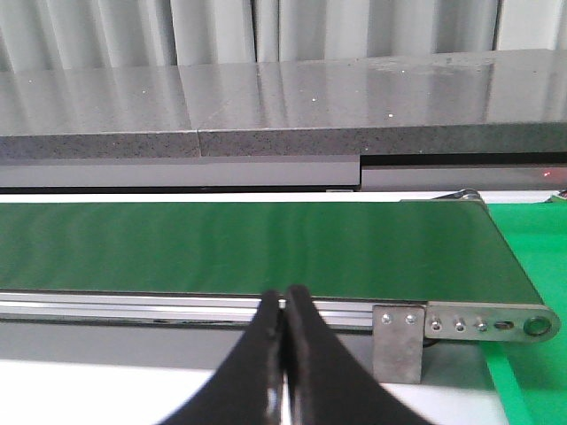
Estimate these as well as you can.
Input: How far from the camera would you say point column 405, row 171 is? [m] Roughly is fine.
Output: 0.60 m
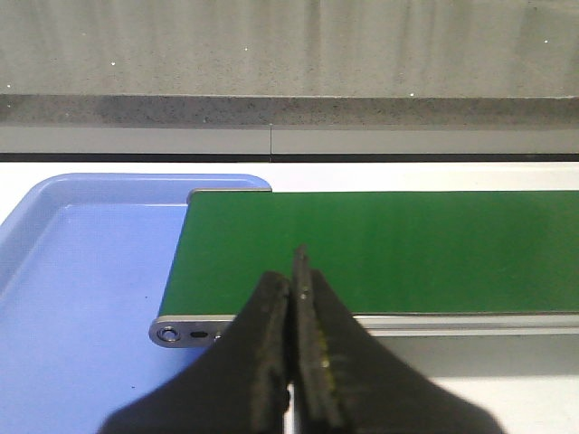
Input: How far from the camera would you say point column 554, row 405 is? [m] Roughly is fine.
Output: 0.33 m
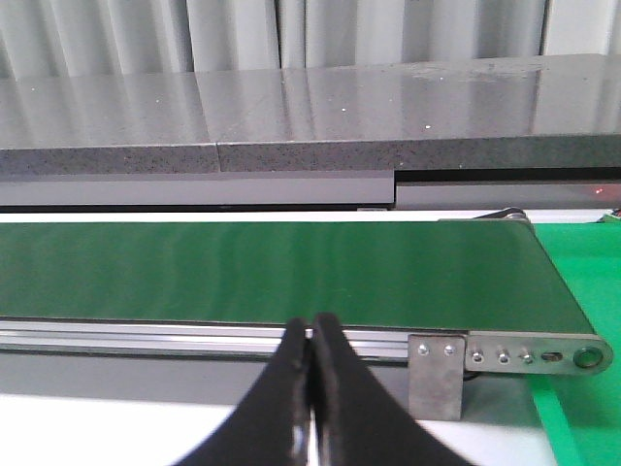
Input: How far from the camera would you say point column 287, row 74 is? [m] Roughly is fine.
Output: 1.07 m
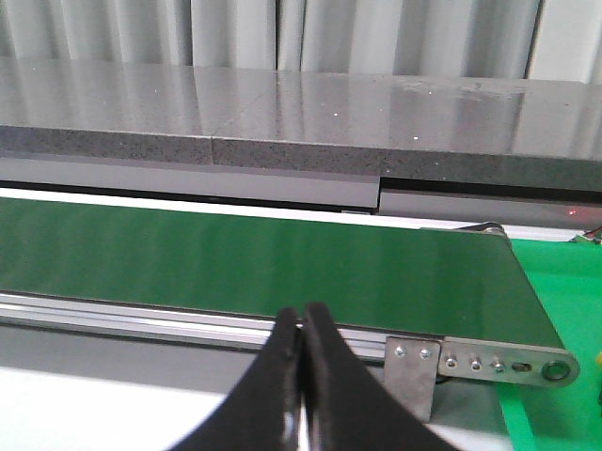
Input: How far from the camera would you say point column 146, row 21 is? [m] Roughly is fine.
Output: 1.23 m
